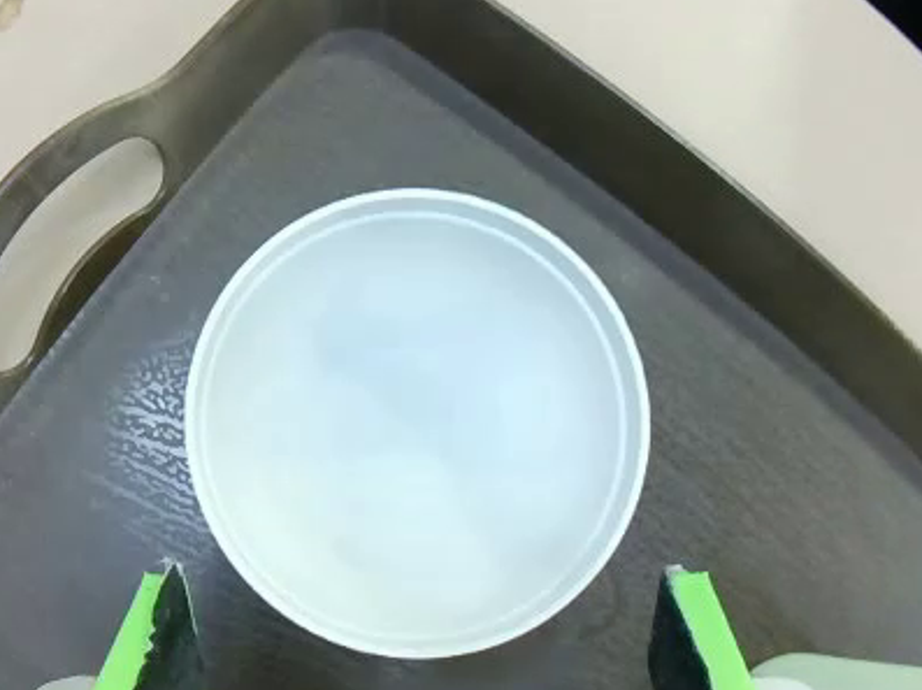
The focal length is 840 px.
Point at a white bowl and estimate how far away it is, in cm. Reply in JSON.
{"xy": [419, 400], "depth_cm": 24.5}
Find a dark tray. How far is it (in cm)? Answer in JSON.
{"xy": [858, 516], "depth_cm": 26.7}
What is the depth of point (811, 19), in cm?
30.5
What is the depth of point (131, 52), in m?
0.263
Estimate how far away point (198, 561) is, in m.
0.237
